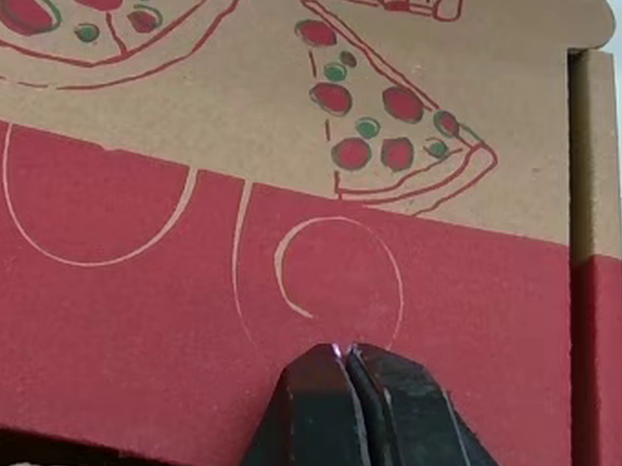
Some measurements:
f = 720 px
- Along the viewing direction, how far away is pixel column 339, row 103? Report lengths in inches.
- 5.1 in.
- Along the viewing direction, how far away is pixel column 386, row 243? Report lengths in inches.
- 4.5 in.
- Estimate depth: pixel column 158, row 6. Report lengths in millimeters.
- 134 mm.
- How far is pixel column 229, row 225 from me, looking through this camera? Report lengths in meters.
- 0.111 m.
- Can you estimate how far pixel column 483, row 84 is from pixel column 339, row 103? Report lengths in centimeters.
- 2.8 cm.
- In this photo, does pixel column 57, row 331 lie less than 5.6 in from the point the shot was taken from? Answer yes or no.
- Yes.
